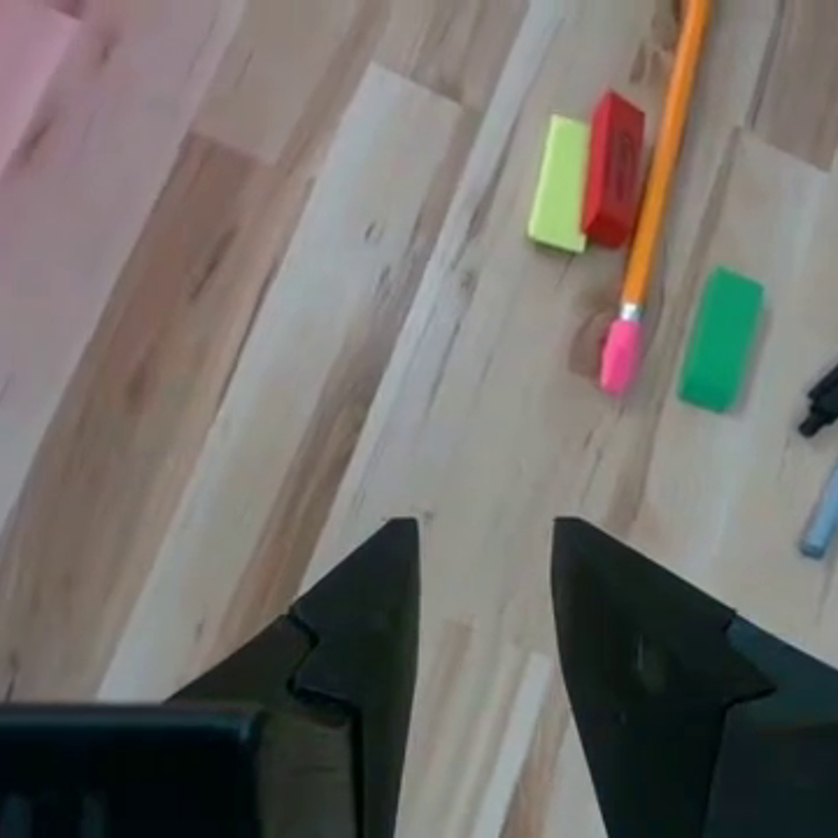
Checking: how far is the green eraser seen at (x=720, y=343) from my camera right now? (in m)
I'd estimate 0.270 m.

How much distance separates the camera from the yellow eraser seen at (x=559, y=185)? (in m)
0.266 m or so.

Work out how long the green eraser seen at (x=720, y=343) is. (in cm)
About 5.1 cm.

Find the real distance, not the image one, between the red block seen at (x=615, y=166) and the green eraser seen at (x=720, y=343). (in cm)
approx 7.3 cm

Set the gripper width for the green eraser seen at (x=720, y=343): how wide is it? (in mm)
Looks like 25 mm.

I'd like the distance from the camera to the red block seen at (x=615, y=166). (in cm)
Depth: 26.0 cm.

